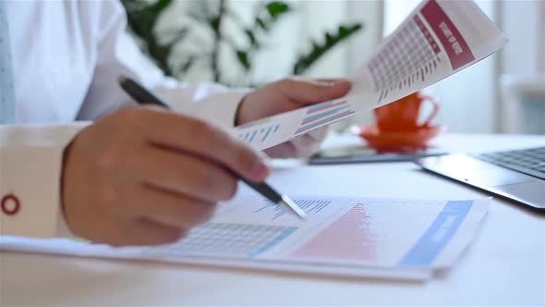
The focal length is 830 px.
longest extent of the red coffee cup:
71 mm.
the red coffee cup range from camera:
921 mm.
